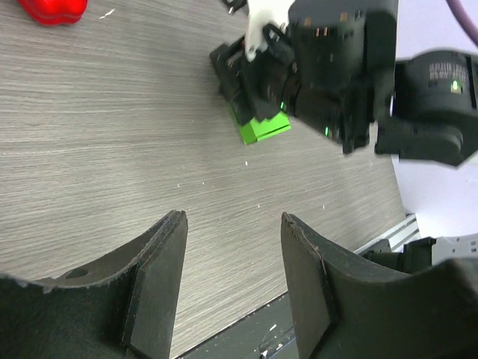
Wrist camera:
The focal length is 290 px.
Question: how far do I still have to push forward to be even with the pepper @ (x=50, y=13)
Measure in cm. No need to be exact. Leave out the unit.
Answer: 19

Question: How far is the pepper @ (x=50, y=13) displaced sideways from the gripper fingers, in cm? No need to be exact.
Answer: left 16

